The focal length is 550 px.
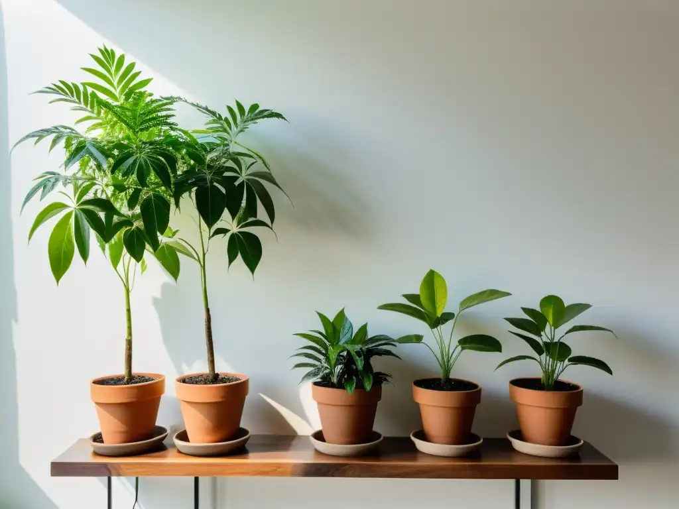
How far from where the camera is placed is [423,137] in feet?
4.89

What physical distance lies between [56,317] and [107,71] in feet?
2.20

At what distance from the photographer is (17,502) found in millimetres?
1501

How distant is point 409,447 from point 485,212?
0.64 m

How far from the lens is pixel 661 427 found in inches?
58.0

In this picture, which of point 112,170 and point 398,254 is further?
point 398,254

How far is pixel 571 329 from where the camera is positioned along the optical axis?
133 centimetres

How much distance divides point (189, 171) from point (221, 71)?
389mm

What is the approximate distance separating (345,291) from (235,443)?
474 millimetres

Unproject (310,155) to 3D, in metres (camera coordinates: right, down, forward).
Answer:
(-0.08, -0.27, 1.49)

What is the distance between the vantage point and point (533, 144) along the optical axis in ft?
4.87

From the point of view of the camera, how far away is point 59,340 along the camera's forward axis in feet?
4.91

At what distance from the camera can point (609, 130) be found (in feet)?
4.86

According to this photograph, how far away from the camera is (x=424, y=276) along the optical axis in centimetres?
145

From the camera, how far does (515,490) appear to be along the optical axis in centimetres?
145

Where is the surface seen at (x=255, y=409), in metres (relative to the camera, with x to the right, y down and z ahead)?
(-0.23, 0.42, 1.49)

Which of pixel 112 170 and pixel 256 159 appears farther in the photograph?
pixel 256 159

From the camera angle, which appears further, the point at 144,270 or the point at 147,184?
the point at 144,270

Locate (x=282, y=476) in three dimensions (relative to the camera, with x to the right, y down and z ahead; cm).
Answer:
(-14, 54, 135)

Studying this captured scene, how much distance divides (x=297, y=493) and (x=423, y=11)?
4.40 ft

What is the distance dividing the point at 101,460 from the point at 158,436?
13cm
